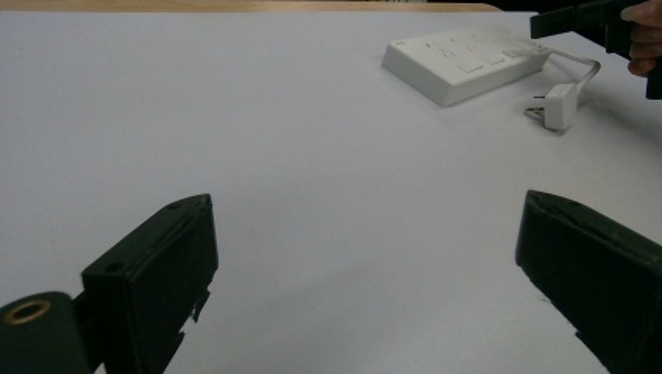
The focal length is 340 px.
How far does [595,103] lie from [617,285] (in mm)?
431

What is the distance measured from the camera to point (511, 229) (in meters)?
0.219

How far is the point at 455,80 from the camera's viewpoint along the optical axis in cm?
30.7

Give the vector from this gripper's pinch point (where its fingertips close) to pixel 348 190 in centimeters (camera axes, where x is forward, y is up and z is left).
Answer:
(10.5, 0.4, -0.2)

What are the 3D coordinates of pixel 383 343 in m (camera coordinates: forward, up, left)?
(0.154, -0.072, -0.025)

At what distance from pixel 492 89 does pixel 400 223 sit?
0.242m

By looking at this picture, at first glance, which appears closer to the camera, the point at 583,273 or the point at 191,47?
the point at 583,273

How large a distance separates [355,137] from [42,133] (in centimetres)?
20.2

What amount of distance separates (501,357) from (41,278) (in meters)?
0.212

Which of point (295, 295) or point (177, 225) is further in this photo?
point (295, 295)

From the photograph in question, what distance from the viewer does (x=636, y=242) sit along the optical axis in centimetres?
6.2

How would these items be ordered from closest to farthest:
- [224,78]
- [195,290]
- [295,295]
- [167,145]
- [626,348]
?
1. [626,348]
2. [195,290]
3. [295,295]
4. [167,145]
5. [224,78]

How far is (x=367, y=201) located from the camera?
0.214m

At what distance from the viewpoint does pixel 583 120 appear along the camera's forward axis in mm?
350

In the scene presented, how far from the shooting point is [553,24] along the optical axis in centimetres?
35.1

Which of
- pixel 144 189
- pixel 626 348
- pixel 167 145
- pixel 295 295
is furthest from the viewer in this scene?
pixel 167 145

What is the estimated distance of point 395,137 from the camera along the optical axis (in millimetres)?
268

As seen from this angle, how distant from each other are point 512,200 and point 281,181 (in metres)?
0.164

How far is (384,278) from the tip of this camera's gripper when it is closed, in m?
0.079

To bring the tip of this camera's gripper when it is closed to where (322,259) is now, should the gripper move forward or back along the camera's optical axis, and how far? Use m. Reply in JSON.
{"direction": "forward", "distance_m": 0.066}

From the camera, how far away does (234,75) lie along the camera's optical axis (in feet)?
0.948

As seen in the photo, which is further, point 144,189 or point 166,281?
point 144,189

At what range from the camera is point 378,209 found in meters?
0.211

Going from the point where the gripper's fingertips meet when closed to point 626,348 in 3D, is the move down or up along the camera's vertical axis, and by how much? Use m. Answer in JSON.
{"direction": "down", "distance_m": 0.022}

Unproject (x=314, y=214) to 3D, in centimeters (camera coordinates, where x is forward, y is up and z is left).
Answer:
(19.9, -1.6, 0.9)

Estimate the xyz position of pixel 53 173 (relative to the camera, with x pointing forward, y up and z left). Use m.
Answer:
(0.185, 0.007, 0.152)

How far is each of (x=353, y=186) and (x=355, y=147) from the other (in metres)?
0.040
